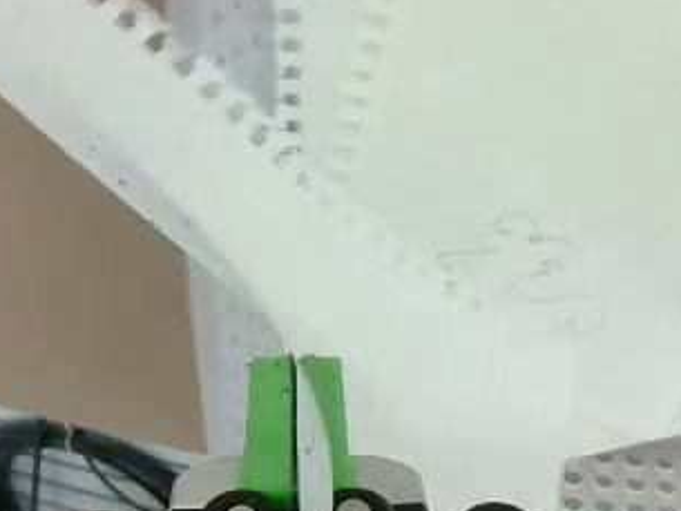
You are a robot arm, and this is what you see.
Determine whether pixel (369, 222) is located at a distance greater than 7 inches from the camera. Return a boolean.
true
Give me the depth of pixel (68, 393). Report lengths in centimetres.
Depth: 35.5 centimetres.
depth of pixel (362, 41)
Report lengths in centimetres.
Maybe 21.2 centimetres.
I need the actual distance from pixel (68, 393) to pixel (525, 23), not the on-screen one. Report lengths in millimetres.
Roughly 264 millimetres.
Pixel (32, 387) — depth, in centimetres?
Pixel (32, 387) sits about 35.9 centimetres away.
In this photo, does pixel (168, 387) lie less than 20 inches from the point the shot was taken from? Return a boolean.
true
